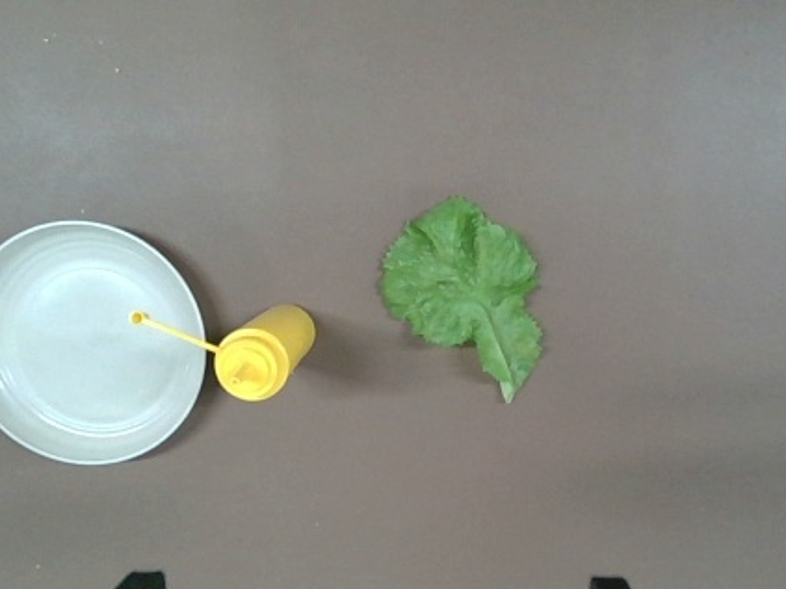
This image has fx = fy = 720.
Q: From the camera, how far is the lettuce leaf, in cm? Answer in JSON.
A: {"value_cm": 57}
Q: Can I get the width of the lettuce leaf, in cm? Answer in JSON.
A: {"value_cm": 14}
